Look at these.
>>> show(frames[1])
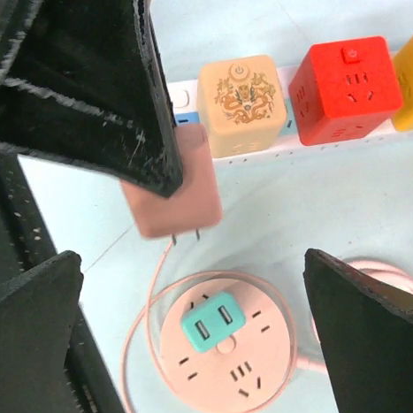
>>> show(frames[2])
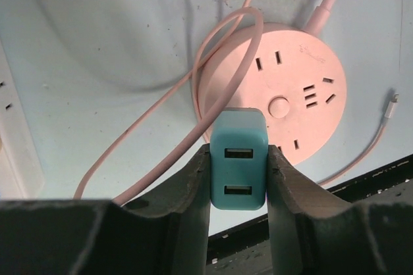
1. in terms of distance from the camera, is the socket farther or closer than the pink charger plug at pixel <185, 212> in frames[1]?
Farther
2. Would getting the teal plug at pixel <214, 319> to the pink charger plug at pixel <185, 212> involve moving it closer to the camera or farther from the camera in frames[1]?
Closer
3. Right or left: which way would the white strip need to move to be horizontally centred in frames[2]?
Right
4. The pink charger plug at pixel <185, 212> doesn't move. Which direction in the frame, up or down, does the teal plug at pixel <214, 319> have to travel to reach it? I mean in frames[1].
Up
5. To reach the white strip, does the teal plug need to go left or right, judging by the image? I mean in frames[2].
Left
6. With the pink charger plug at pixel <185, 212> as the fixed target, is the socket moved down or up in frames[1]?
Up
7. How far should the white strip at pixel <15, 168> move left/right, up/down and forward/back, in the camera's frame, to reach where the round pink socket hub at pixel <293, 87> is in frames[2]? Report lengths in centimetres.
16.3 centimeters right, 4.9 centimeters up, 2.3 centimeters forward
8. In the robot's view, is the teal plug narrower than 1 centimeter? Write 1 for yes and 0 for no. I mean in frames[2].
0
